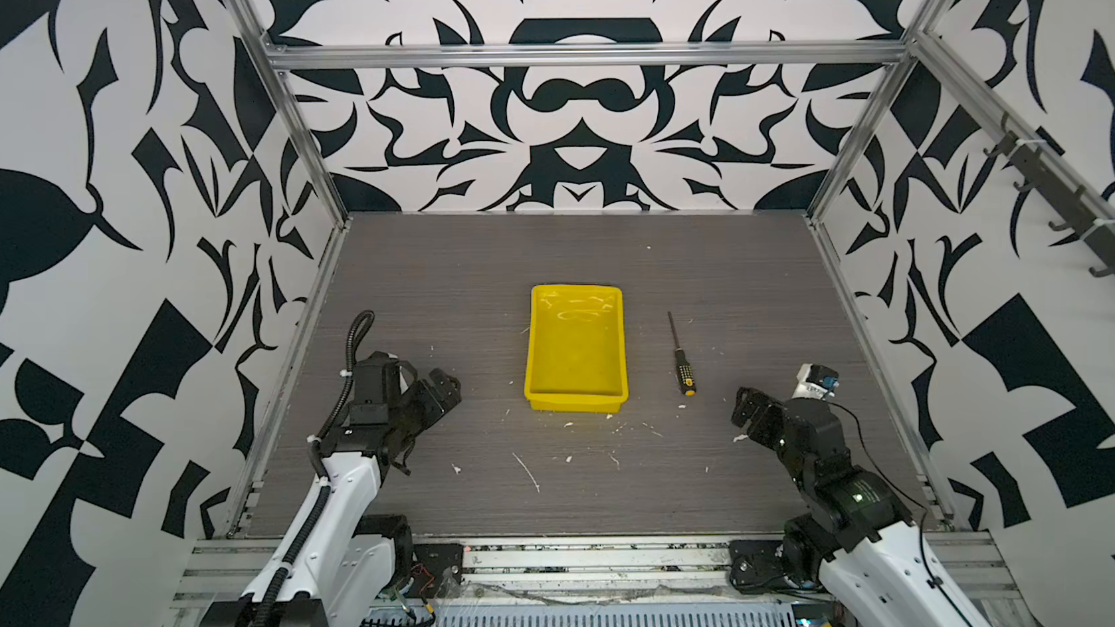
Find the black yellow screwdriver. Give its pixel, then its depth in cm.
(686, 376), 93.4 cm
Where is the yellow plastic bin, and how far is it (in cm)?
(575, 330), 102.1 cm
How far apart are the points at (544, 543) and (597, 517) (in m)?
0.09
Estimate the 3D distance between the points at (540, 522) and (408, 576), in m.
0.21
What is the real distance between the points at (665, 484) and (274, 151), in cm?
100.0
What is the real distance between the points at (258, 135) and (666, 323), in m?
0.89
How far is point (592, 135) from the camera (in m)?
1.12
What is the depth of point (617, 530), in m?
0.79
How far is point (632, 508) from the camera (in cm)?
81.8
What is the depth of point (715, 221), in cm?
126.5
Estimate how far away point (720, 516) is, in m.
0.80
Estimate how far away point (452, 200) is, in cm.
125.1
